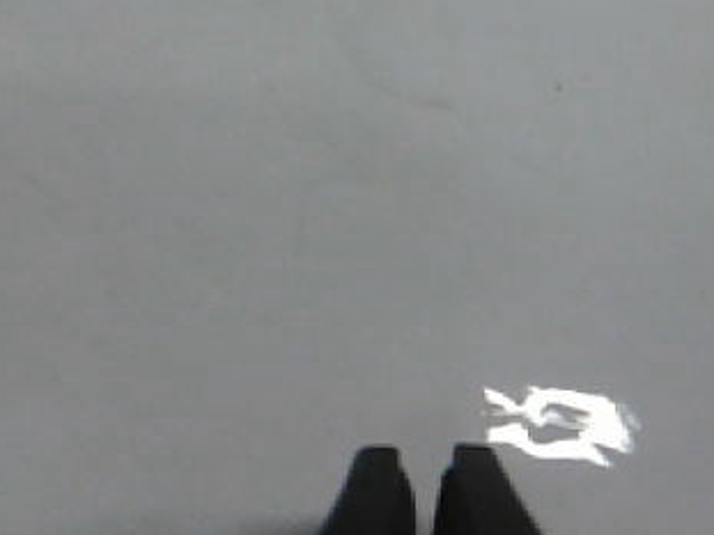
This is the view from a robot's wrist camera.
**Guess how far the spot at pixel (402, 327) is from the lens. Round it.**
~14 centimetres

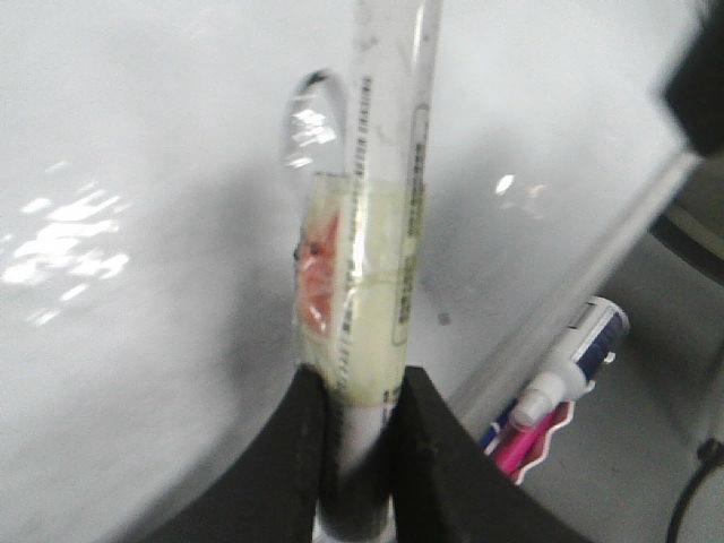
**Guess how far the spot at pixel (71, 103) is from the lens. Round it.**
~12 centimetres

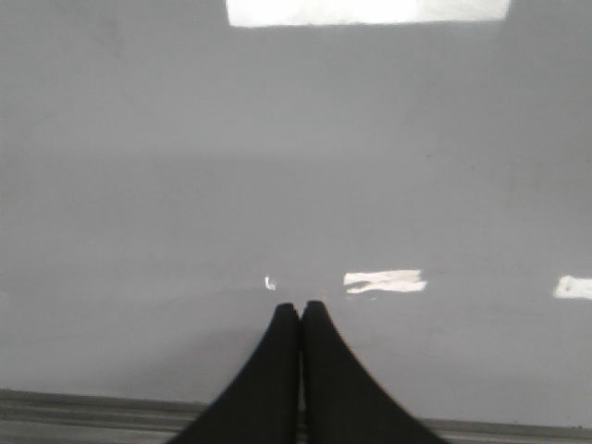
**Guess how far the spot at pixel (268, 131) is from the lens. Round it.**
~15 centimetres

